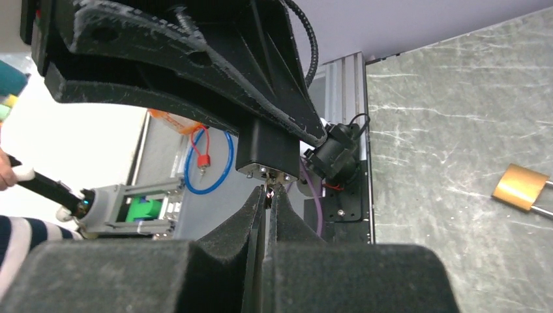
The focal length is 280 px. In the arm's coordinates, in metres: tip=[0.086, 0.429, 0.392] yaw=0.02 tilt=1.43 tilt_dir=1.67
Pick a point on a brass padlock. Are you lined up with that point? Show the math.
Brass padlock: pixel (521, 185)
Spot straight below the gripper: (270, 190)
Error right in the picture ≈ 0.174 m
Error up in the picture ≈ 0.104 m
Picture right, in the arm's axes = (cos(yaw), sin(yaw)) = (cos(0.02), sin(0.02)) = (1.000, 0.020)
Picture up, in the arm's axes = (-sin(yaw), cos(yaw)) = (-0.020, 1.000)
Move = error right × picture right + error up × picture up = 0.174 × (1.000, 0.020) + 0.104 × (-0.020, 1.000) = (0.172, 0.107) m
Target = tip + move = (0.086, 0.429) + (0.172, 0.107) = (0.258, 0.536) m
Distance to move = √(0.172² + 0.107²) = 0.203 m
Lined up (within 0.02 m)? 0.203 ≥ 0.02, so no
